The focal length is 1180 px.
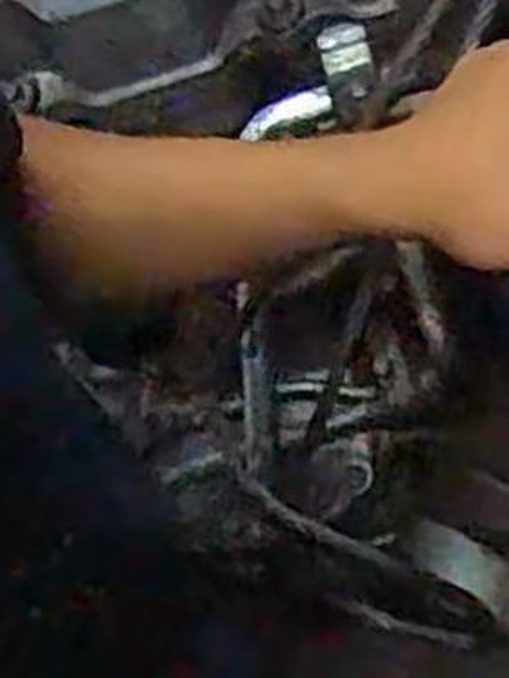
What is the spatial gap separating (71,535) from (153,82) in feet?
0.834

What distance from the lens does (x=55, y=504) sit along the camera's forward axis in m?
0.680

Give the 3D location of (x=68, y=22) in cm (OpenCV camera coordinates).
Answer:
(-10.3, -17.5, 65.5)

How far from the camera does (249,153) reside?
0.457 m

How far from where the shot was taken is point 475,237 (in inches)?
16.53

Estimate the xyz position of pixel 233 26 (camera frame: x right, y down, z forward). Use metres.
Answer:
(-0.013, -0.182, 0.680)

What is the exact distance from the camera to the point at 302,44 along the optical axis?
675 millimetres

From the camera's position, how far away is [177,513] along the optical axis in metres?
0.681

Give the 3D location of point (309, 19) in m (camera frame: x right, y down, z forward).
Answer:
(0.031, -0.183, 0.666)

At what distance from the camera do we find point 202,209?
0.465 meters

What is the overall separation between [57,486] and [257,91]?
25.0 cm

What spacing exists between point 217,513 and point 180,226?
245mm

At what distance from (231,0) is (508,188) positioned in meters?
0.317

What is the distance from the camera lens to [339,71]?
60.8 cm

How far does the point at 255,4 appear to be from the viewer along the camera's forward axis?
671 millimetres

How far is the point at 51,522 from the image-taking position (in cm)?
67.8
